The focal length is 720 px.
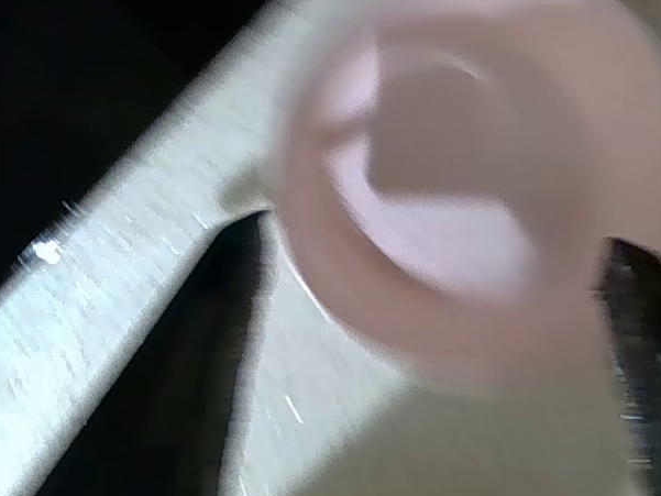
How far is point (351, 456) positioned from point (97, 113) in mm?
156

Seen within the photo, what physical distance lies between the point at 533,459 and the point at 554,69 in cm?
14.8

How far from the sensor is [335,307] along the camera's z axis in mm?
261

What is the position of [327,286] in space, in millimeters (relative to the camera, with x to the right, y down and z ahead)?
(0, 14, 261)

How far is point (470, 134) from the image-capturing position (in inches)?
9.86

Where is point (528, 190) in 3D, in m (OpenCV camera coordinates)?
(0.071, -0.020, 0.253)

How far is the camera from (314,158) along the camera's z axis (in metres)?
0.256

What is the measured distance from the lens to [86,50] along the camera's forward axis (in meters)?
0.243

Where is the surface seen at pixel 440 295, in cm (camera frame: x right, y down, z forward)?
(4.1, 1.7, 26.1)

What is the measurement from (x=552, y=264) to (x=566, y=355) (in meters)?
0.037

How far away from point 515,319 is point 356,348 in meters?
0.060

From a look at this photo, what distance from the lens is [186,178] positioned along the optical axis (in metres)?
0.253

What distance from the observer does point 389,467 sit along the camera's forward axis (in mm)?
277

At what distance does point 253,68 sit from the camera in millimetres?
248

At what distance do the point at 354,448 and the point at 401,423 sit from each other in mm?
21

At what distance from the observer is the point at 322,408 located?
27.1 cm

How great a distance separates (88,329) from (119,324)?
0.011m

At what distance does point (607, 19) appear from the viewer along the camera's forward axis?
24.2 cm
